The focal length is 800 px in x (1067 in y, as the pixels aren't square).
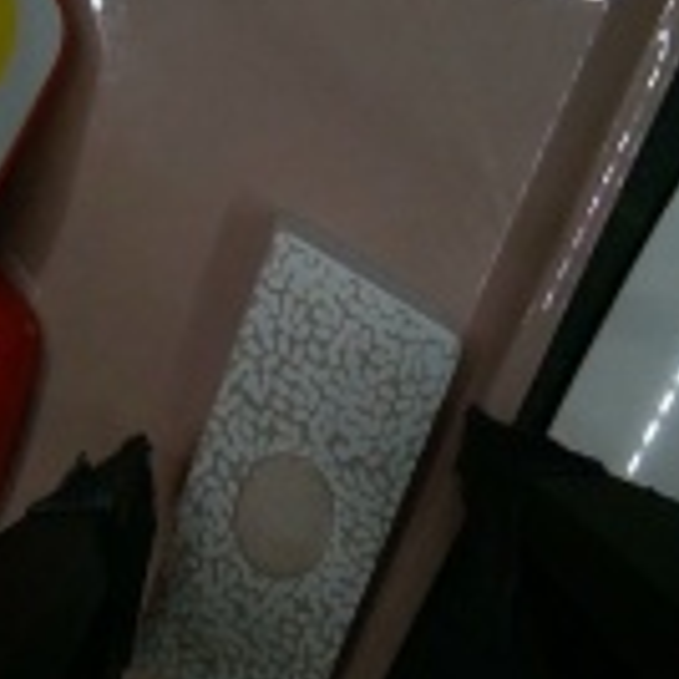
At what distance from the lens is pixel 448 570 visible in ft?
0.603

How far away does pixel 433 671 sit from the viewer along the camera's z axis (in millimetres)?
186

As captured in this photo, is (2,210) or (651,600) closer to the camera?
(651,600)

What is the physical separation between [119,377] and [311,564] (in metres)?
0.053

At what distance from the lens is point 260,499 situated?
0.512 feet

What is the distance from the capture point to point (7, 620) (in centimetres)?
8.4

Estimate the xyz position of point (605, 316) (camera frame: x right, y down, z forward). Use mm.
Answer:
(57, -4, 176)

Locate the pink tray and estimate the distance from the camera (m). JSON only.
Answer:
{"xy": [534, 78], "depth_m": 0.167}

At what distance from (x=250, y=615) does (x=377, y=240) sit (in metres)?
0.064

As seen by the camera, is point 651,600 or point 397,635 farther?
point 397,635

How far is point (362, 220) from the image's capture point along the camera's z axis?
17.0 centimetres

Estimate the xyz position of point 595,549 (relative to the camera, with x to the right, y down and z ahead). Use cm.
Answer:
(3.1, 1.9, 10.0)

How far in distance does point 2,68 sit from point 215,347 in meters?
0.060

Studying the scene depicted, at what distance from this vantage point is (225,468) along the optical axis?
15.5 cm

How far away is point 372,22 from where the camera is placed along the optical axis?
16.5cm

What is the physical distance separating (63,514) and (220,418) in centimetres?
4.9

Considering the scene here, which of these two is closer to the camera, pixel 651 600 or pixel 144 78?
pixel 651 600

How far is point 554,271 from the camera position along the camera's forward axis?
162 mm

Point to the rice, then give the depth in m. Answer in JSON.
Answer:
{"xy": [311, 494], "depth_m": 0.156}
